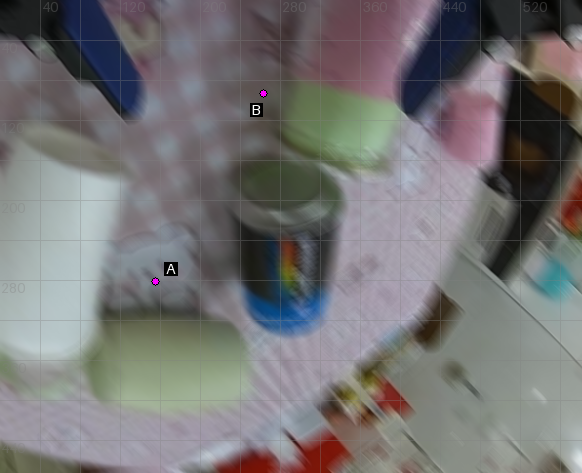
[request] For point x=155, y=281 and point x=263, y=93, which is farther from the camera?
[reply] point x=155, y=281
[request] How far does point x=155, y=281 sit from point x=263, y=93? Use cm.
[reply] Just about 14.6 centimetres.
